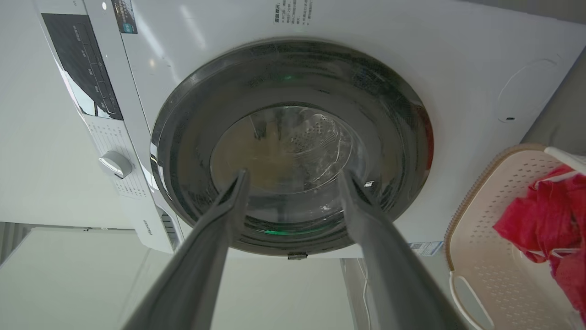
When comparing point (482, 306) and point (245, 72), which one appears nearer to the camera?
point (245, 72)

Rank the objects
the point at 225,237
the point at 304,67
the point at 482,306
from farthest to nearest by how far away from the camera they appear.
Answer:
the point at 482,306 → the point at 304,67 → the point at 225,237

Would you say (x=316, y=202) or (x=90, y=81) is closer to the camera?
(x=90, y=81)

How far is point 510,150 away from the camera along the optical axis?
0.356 meters

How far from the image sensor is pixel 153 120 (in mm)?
396

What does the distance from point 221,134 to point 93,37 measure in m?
0.239

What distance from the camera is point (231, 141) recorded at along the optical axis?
41.4 centimetres

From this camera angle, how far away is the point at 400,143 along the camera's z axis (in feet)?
1.235

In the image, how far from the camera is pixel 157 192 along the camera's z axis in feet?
1.624

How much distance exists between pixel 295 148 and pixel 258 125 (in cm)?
9.4

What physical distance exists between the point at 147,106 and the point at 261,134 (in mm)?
200

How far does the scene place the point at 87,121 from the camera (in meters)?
0.414

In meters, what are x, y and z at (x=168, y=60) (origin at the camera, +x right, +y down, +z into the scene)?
(-0.184, -0.153, 0.335)

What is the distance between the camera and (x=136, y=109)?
38.9cm

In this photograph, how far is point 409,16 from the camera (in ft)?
1.002

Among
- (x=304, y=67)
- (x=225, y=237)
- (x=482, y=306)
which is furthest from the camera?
(x=482, y=306)

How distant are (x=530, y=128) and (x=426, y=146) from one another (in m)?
0.261

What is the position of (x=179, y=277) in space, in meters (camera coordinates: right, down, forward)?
(-0.033, 0.034, 0.066)

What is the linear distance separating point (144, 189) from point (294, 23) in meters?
0.453

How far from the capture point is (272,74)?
0.978ft

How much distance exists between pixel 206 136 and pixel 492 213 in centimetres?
56.4

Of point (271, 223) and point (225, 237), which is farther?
point (271, 223)

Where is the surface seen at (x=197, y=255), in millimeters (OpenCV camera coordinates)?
(-31, 31, 73)
